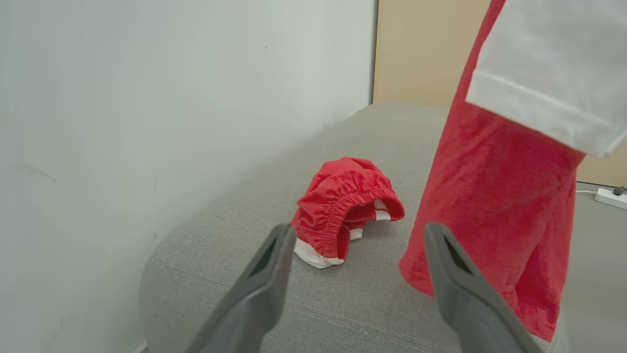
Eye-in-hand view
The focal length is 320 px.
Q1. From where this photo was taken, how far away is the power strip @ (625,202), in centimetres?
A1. 111.5

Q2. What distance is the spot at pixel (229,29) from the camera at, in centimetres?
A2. 70.0

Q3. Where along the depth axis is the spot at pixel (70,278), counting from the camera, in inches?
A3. 18.8

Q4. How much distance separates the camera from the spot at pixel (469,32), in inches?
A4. 49.5

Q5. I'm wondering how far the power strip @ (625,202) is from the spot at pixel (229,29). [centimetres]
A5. 154.8

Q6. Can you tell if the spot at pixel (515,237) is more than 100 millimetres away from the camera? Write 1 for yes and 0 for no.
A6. 1

